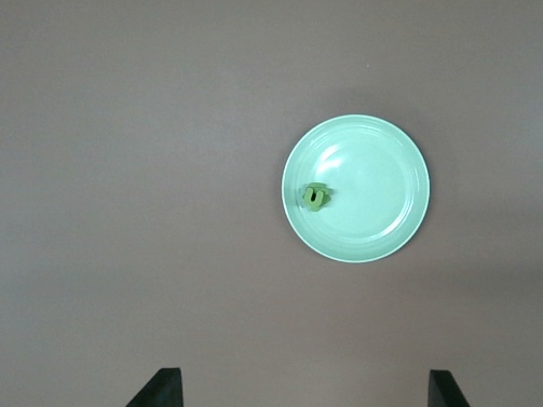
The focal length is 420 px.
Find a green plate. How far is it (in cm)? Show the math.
Position in the image: (382, 177)
Edge pixels: (281, 188), (430, 188)
Span in pixels = 430 − 281 = 149 px
True span ≈ 20.1 cm
Depth = focal length × true span / span in pixels = 420 × 20.1 / 149 = 56.7 cm
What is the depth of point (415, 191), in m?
0.570
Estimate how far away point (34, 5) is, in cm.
59.5
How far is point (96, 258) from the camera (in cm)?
64.8
